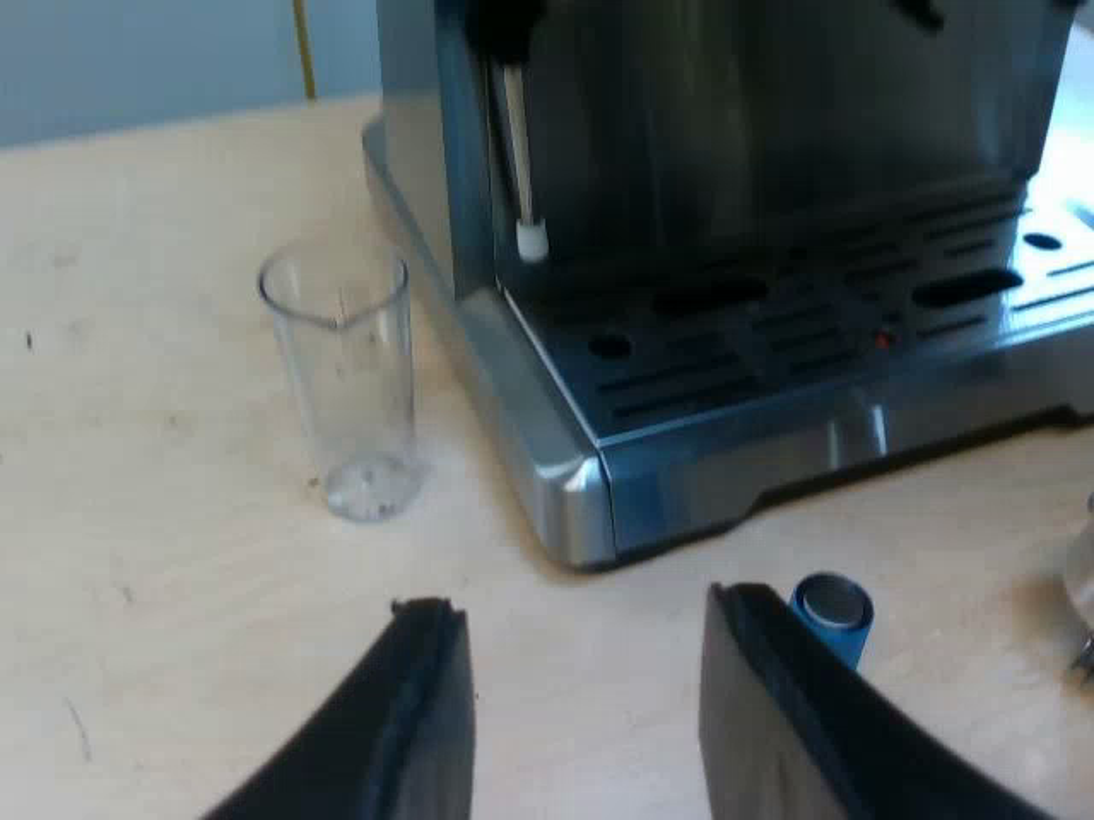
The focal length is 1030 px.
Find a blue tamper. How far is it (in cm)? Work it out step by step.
Position in the image: (835, 612)
Endpoints: (805, 577), (865, 637)
Size in pixels = √((865 - 805)² + (637 - 577)²) = 85 px
Physical size ≈ 2.6 cm
Distance = focal length · physical size / size in pixels = 1030 · 2.6 / 85 = 31.5 cm
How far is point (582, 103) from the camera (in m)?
0.425
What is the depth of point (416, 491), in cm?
44.5
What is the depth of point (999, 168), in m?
0.534
